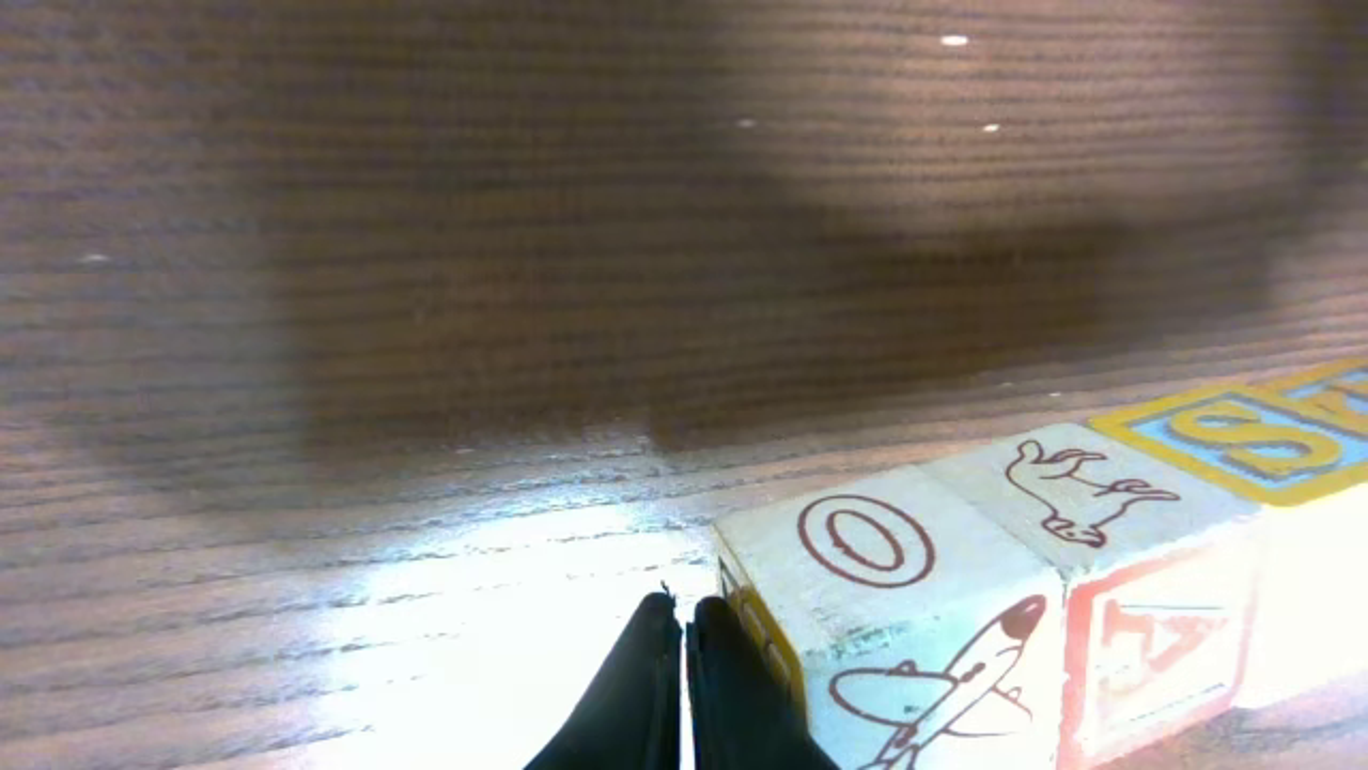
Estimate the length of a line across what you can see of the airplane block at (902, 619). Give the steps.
Physical span ≈ 3.9 cm
Endpoints: (742, 619), (1061, 619)
Span in the image = 1061 - 742 = 319 px
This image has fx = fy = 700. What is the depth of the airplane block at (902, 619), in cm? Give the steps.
Depth = focal length * physical span / span in the image = 700 * 3.9 / 319 = 8.6 cm
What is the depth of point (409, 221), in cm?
10.9
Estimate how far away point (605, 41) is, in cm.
11.2
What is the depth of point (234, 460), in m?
0.108
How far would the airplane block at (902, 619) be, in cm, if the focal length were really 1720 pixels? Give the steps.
Depth = focal length * physical span / span in the image = 1720 * 3.9 / 319 = 21.0 cm
